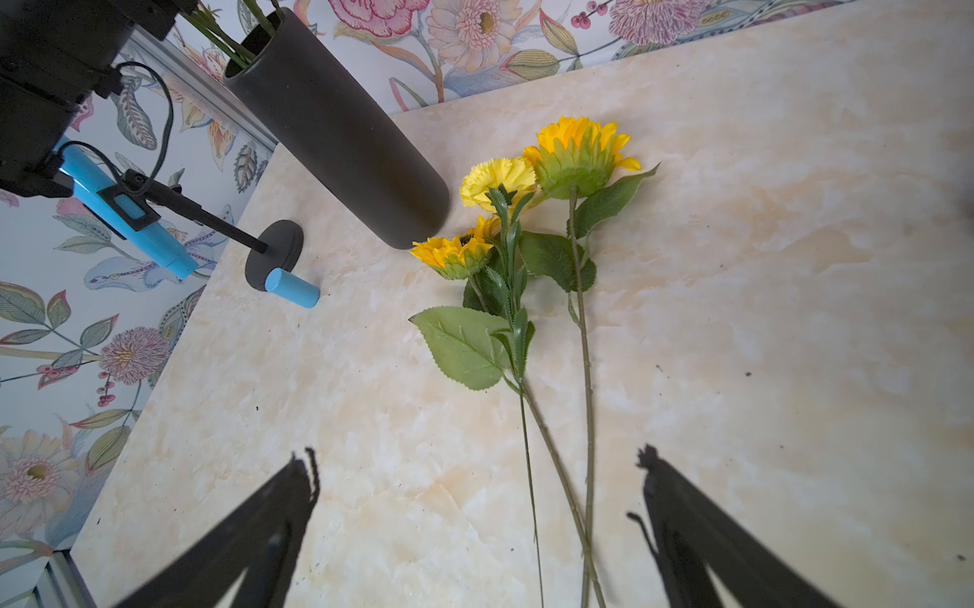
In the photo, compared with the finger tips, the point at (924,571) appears lower.
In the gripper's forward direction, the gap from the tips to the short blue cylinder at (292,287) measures 314 mm.
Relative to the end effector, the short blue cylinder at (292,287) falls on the left.
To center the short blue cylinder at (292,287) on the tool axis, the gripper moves 229 mm to the left and 95 mm down.
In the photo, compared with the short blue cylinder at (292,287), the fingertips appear lower.
